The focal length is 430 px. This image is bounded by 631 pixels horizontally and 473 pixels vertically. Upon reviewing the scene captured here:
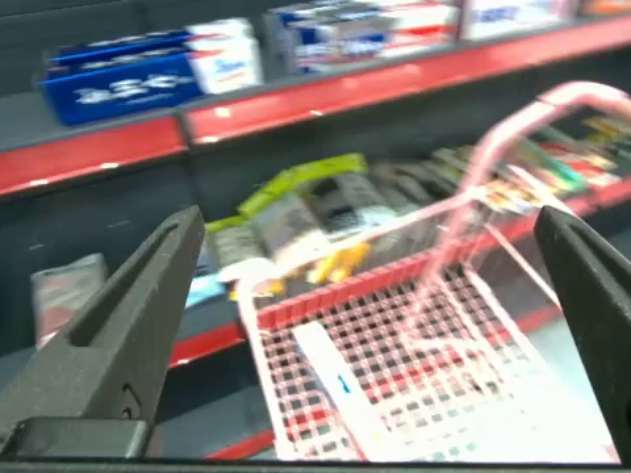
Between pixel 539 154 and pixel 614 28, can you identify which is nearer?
pixel 614 28

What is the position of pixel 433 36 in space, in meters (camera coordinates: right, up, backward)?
(0.171, 0.291, -0.613)

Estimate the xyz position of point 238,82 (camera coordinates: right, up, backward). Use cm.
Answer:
(-9.6, 19.2, -53.8)

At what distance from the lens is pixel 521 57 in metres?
0.658

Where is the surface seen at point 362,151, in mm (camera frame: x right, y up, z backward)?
(115, 208, -1053)

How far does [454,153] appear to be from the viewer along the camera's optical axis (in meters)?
1.097

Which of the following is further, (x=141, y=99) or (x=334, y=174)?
(x=334, y=174)

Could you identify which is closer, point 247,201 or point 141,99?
point 141,99

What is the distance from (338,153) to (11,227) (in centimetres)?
70.0

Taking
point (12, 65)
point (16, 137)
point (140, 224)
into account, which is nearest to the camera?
point (16, 137)

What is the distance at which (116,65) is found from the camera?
1.578 ft

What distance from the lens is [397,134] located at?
1.063m

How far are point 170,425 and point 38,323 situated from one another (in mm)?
447

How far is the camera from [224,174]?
96.0cm

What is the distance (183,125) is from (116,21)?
33.7 centimetres

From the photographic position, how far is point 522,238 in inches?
38.13

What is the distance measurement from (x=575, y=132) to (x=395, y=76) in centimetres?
84.6

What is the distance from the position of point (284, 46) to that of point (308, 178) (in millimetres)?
425

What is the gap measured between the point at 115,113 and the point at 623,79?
141.6cm

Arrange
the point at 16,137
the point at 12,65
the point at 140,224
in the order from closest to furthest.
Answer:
the point at 16,137 → the point at 12,65 → the point at 140,224

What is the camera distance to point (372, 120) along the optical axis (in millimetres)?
1007

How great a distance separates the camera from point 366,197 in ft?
2.880

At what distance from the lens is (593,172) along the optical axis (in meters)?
1.039
